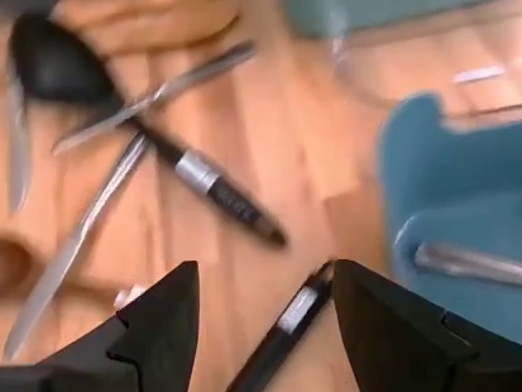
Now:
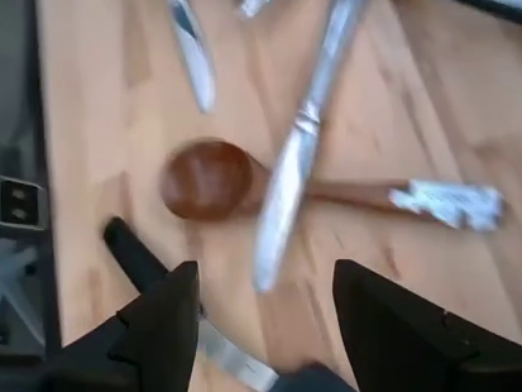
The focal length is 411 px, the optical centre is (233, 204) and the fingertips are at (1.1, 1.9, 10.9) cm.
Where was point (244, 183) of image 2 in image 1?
[23, 272]
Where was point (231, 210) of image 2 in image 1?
[9, 291]
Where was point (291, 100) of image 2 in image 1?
[74, 218]
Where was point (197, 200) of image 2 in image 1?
out of view
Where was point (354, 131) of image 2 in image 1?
[111, 246]
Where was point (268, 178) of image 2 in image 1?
[43, 271]
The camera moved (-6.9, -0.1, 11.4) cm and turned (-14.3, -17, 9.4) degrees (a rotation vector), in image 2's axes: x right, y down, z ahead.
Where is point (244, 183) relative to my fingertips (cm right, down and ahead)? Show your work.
In image 1: (23, 272)
Lens distortion: small
With the camera's turn undone = (23, 272) rotated by (14.3, 17, -9.4) degrees = (166, 187)
Parallax in x = 166 - 244 = -78 px
Pixels from centre = 166 - 233 = -67 px
Depth = (focal length * move right - pixels from centre * move ahead) / parallax = (411 * (-6.9) - (-67) * 11.4) / (-78) = (-2835.9 - (-763.8)) / (-78) = -2072.1 / (-78) = 26.6 cm
Right of the camera = (x - centre x) * depth / focal length = (244 - 233) * 26.6 / 411 = 0.7 cm
Down from the camera = (y - centre y) * depth / focal length = (183 - 204) * 26.6 / 411 = -1.4 cm
From the fingertips = (right, down, depth) - fingertips = (0.7, -1.4, 26.6) - (1.1, 1.9, 10.9) = (-0.4, -3.3, 15.7) cm
Between the fingers? no
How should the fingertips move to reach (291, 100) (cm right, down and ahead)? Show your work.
In image 1: (74, 218)
Lens distortion: small
With the camera's turn undone = (74, 218) rotated by (14.3, 17, -9.4) degrees = (198, 131)
Parallax in x = 198 - 291 = -93 px
Pixels from centre = 198 - 233 = -35 px
Depth = (focal length * move right - pixels from centre * move ahead) / parallax = (411 * (-6.9) - (-35) * 11.4) / (-93) = (-2835.9 - (-399)) / (-93) = -2436.9 / (-93) = 26.2 cm
Right of the camera = (x - centre x) * depth / focal length = (291 - 233) * 26.2 / 411 = 3.7 cm
Down from the camera = (y - centre y) * depth / focal length = (100 - 204) * 26.2 / 411 = -6.6 cm
From the fingertips = (right, down, depth) - fingertips = (3.7, -6.6, 26.2) - (1.1, 1.9, 10.9) = (2.6, -8.5, 15.3) cm
Between the fingers? no
